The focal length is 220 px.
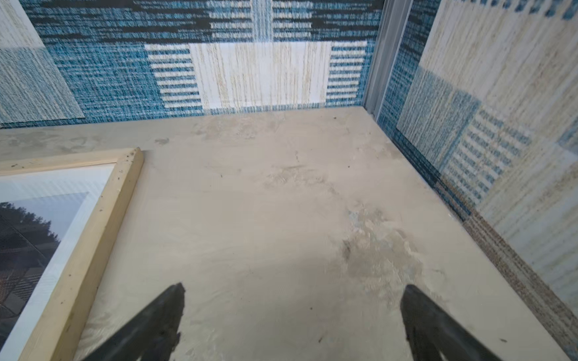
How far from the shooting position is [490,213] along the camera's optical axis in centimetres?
27.3

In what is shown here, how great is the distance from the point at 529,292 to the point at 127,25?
628 millimetres

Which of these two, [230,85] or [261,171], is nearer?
[261,171]

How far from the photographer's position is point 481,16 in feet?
0.826

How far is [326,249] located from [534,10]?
29.5 cm

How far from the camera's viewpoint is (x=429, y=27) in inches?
12.85

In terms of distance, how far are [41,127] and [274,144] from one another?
389mm

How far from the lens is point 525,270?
0.797 feet

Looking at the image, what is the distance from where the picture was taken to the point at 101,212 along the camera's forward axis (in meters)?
0.246

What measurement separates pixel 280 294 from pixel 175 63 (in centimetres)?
39.4

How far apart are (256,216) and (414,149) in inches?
12.05

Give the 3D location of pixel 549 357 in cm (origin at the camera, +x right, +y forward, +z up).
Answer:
(20.4, 17.5, -13.0)

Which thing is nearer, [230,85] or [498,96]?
[498,96]

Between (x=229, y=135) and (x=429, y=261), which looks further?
(x=229, y=135)

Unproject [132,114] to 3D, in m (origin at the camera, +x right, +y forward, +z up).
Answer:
(-0.300, 0.429, 0.118)

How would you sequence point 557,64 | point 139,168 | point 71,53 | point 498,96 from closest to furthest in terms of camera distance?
point 557,64
point 498,96
point 139,168
point 71,53

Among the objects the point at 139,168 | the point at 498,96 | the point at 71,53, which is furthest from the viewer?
the point at 71,53

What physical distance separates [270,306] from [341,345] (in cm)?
6.3

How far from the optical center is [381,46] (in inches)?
16.19

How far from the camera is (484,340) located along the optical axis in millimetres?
182

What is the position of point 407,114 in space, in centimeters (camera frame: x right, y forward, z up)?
(21.5, 39.8, 11.2)

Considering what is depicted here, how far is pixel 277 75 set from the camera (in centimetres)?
42.9

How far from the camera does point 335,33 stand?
398 millimetres
